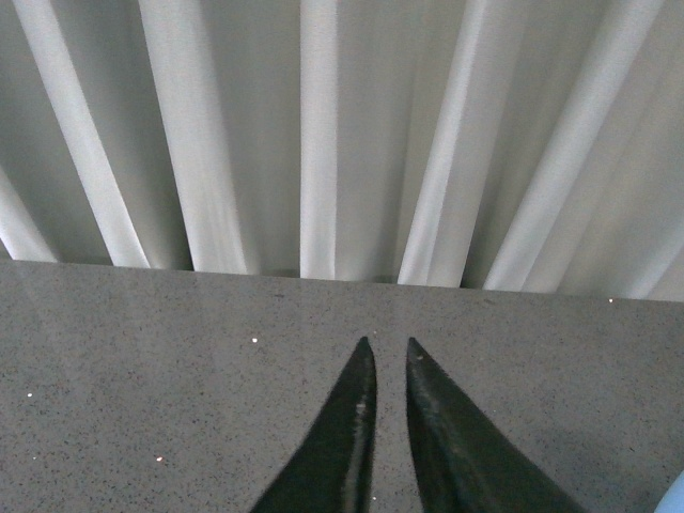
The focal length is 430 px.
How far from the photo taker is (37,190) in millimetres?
554

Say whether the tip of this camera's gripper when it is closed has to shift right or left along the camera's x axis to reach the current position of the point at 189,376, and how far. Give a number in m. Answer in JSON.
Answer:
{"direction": "left", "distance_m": 0.167}

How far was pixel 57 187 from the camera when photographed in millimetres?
562

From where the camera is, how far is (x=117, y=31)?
43.7 centimetres

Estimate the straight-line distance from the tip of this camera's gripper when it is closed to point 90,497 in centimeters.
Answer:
35.9

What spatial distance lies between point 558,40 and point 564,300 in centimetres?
31.8

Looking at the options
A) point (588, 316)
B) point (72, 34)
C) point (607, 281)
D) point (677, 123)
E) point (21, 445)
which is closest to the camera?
point (21, 445)

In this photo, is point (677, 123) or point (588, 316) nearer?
point (677, 123)

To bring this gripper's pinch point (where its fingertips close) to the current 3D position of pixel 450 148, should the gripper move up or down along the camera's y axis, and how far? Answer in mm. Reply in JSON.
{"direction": "up", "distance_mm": 142}

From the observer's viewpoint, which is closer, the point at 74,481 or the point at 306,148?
the point at 74,481

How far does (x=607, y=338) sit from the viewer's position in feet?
1.67

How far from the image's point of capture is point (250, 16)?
41.8 cm

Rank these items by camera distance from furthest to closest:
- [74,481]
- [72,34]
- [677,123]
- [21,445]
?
[677,123] → [72,34] → [21,445] → [74,481]

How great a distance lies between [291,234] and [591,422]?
1.333ft

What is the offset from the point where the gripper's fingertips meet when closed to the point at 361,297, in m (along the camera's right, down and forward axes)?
(0.018, 0.024, 0.458)

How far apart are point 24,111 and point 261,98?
11.28 inches

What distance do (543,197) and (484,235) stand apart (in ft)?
0.34

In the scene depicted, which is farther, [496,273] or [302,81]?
[496,273]

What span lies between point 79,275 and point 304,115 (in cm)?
39.2

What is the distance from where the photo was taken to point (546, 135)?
0.47m

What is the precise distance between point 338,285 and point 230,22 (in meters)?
0.33

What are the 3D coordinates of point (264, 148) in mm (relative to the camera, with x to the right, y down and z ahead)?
(-92, -137, 510)

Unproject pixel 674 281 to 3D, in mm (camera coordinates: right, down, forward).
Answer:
(437, 25, 553)

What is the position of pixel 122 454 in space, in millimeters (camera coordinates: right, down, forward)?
(-192, 168, 369)

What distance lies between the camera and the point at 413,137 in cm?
49.4

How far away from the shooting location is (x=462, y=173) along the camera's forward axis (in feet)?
1.54

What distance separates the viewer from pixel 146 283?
57.3 centimetres
